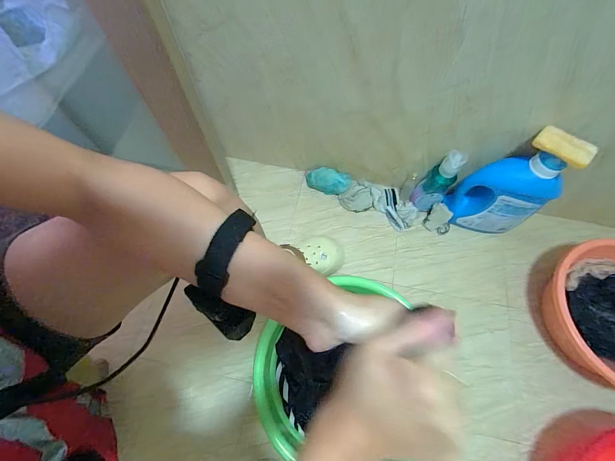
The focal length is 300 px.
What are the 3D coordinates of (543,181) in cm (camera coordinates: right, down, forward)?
(48.8, -10.2, 61.7)

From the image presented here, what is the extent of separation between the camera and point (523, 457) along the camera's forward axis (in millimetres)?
621

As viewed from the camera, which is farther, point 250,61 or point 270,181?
point 270,181

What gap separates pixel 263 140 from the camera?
33.33 inches

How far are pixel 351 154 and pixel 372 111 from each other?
0.154 m

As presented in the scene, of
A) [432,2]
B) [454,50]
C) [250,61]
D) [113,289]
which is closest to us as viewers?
[113,289]

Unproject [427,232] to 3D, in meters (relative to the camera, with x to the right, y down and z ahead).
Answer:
(0.331, 0.004, 0.823)

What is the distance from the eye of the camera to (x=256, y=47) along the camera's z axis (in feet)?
1.951

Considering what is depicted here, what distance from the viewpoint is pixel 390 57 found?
564 mm

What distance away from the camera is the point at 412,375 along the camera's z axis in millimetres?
179

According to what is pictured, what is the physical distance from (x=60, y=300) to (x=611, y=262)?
1055 mm

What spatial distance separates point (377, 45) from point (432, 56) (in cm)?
10.1

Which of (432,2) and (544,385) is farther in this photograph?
(544,385)

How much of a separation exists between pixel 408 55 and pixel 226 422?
2.700 ft

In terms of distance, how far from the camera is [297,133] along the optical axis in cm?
80.1

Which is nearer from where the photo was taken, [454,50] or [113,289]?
[113,289]

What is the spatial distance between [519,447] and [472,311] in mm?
283

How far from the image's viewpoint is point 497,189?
0.683m

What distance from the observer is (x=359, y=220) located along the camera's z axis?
83.8cm

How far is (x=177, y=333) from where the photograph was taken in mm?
719

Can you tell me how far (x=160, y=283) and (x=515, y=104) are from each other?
68.3 cm

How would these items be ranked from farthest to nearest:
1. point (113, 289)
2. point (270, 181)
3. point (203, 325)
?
point (270, 181), point (203, 325), point (113, 289)

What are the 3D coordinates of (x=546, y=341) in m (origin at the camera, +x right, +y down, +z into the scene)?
(0.566, 0.263, 0.707)
